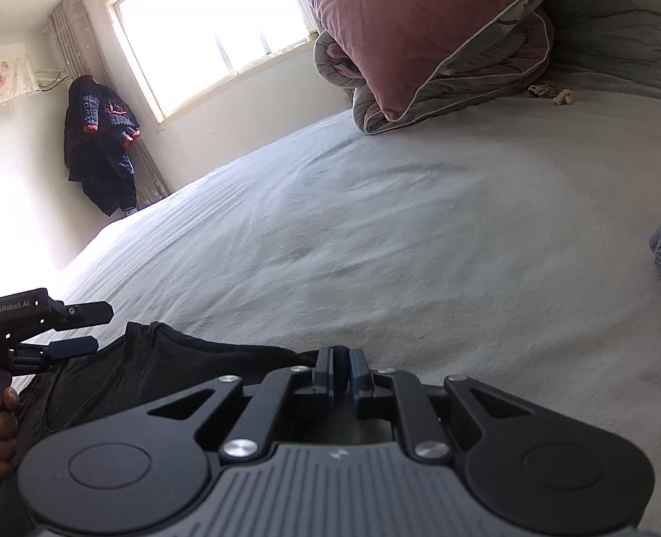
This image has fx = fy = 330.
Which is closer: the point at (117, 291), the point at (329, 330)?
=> point at (329, 330)
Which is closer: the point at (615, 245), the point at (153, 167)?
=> point at (615, 245)
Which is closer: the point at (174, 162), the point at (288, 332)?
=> point at (288, 332)
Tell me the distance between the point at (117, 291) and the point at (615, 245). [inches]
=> 25.4
